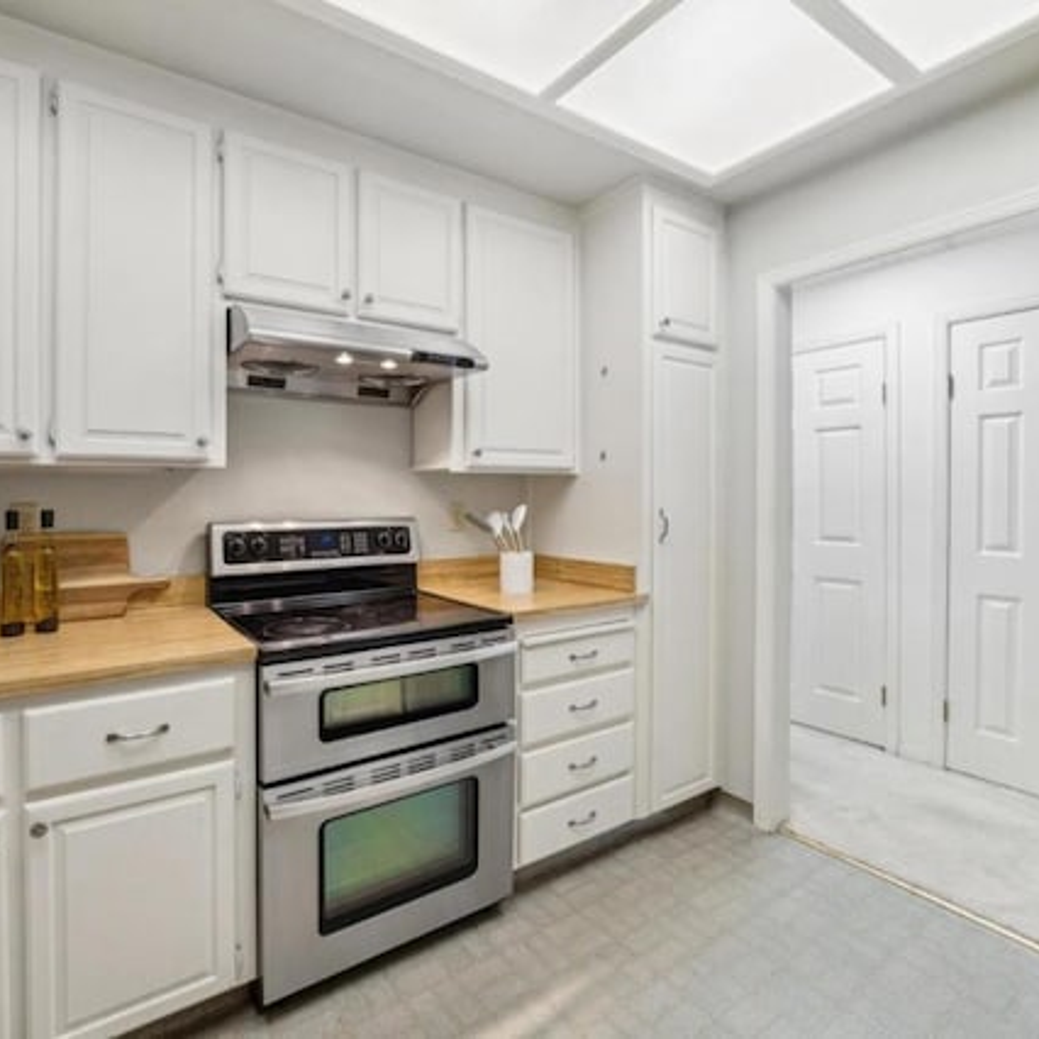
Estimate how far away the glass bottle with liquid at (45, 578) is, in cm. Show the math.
Edges: (46, 508), (45, 633)
Actual size ≈ 33.3 cm
Size in pixels = sqrt((46 - 45)^2 + (633 - 508)^2) = 125 px
Focal length ≈ 640 px
Depth = focal length * actual size / size in pixels = 640 * 33.3 / 125 = 170.5 cm
